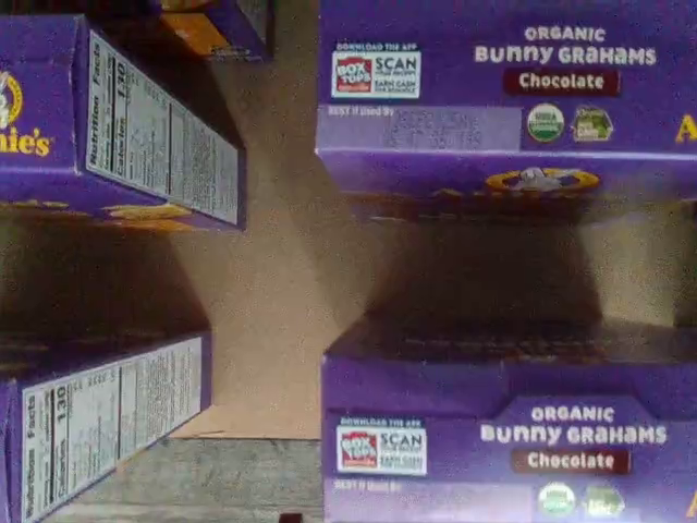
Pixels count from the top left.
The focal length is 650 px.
(1) Please tell me the depth of the spot at pixel x=432, y=486 as seen from the camera.
Solution: Around 179mm.
(2) the depth at the spot at pixel x=386, y=258?
Solution: Around 383mm.
(3) Report the depth value at the spot at pixel x=500, y=82.
Solution: Around 180mm.
(4) Pick the farther one: the spot at pixel x=539, y=125 or the spot at pixel x=441, y=321.
Solution: The spot at pixel x=441, y=321.
(5) Does the spot at pixel x=551, y=74 fall at a range of less than 240mm from the camera? Return a boolean.
Solution: True
(6) How far back from the lens is the spot at pixel x=337, y=467?
Solution: Around 182mm.
(7) Q: distance between the spot at pixel x=337, y=467 and the spot at pixel x=551, y=74?
Solution: Around 122mm.
(8) Estimate how far the spot at pixel x=539, y=125 lies from the spot at pixel x=386, y=258 in the physical scene.
Solution: Around 209mm.
